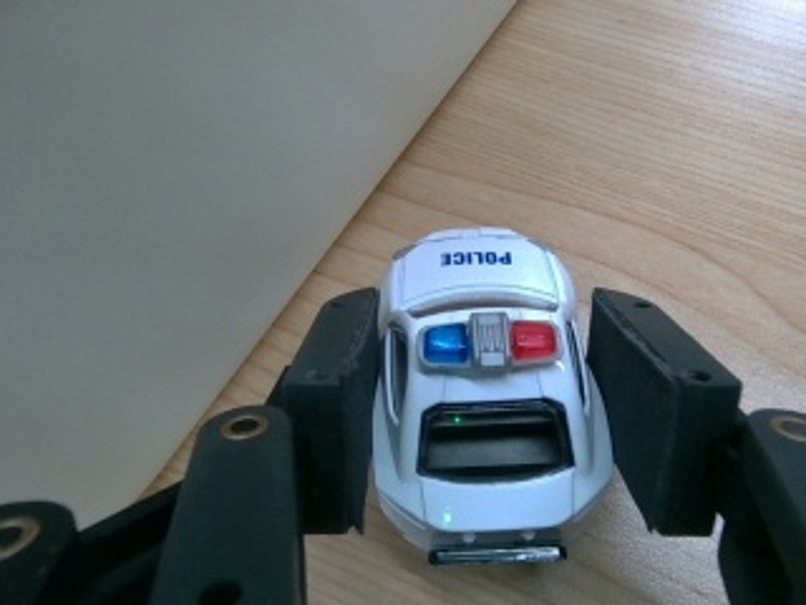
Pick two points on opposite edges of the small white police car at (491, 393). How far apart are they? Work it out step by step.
True size ≈ 5.5 cm
Endpoints: (487, 228), (496, 560)
Size in pixels = sqrt((496 - 487)^2 + (560 - 228)^2) = 332 px
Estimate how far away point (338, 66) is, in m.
0.105
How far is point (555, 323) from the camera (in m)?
0.083
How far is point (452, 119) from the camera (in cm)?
15.4
